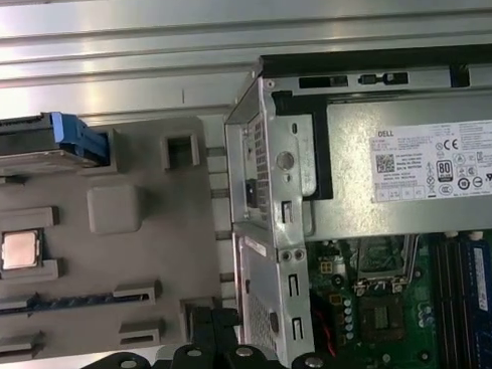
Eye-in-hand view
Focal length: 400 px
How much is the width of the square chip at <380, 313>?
4.2 cm
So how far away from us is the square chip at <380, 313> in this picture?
35.8 cm
